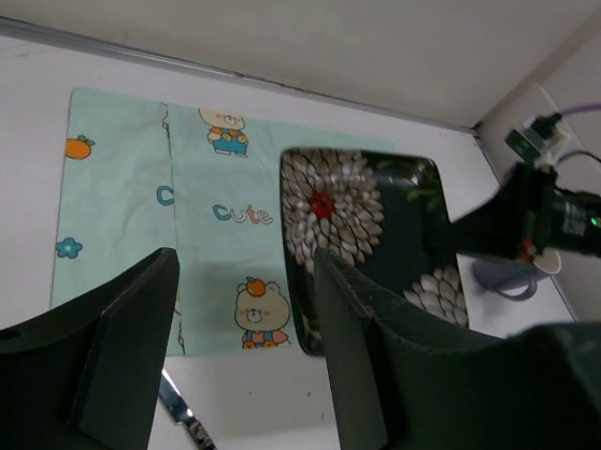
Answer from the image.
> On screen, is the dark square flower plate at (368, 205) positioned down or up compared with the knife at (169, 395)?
up
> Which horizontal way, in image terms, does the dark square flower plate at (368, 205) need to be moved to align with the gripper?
left
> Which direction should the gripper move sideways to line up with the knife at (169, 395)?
left
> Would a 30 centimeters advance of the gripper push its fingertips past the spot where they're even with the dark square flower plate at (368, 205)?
Yes
